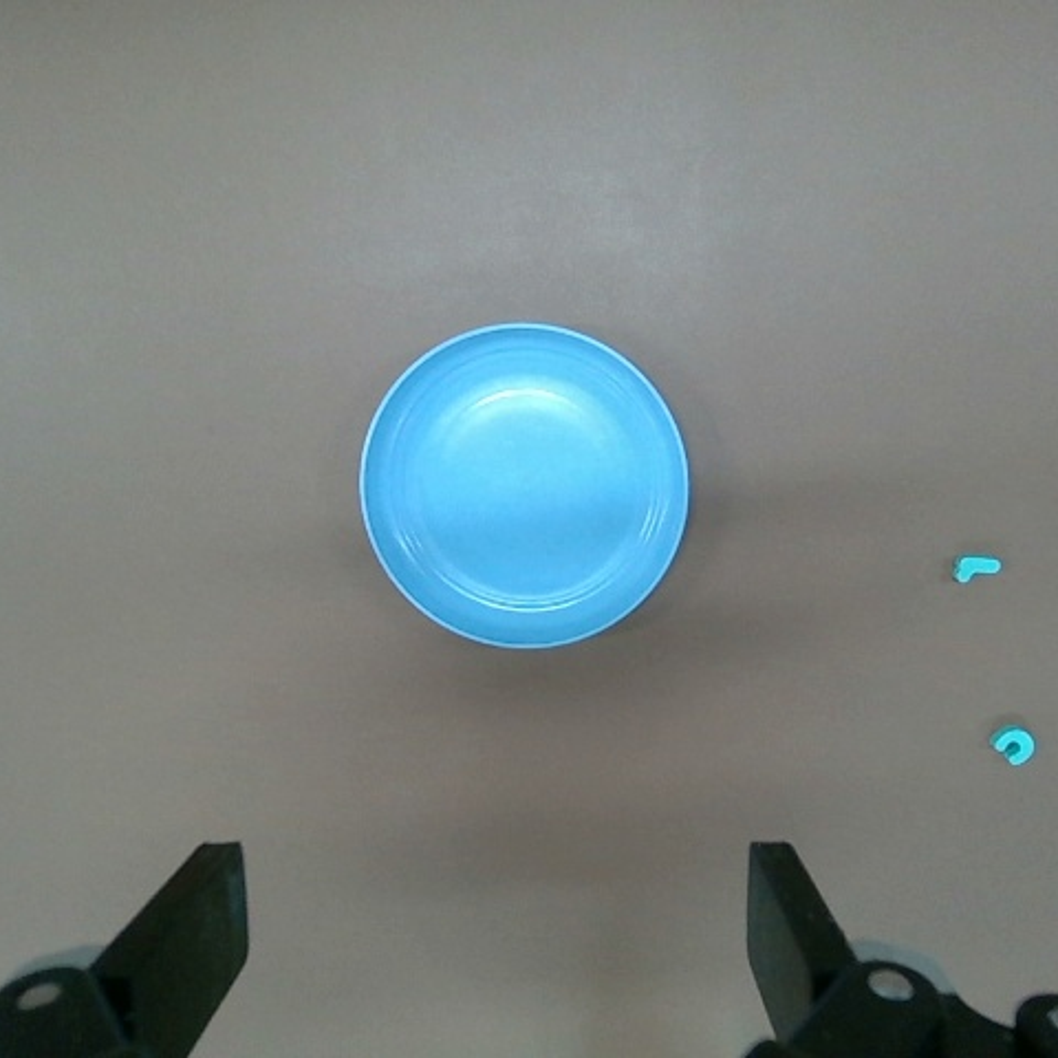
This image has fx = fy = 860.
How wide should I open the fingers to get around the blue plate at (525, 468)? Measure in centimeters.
19.5 cm.
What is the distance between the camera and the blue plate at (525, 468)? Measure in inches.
20.7 in.
